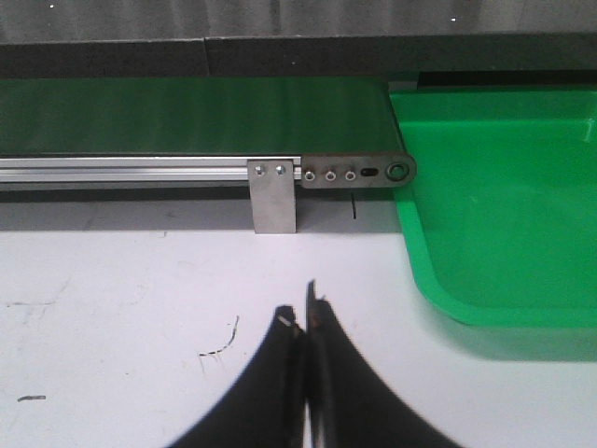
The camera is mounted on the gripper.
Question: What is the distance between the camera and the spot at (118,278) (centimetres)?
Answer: Roughly 33 cm from the viewpoint.

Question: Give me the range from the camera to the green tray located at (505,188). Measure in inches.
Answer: The camera is 16 in from the green tray located at (505,188).

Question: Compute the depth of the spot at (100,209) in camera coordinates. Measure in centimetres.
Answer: That's 40 cm.

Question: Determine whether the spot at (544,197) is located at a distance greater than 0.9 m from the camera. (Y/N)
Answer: N

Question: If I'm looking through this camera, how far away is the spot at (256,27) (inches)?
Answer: About 20 in from the camera.

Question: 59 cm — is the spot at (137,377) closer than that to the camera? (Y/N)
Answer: Y

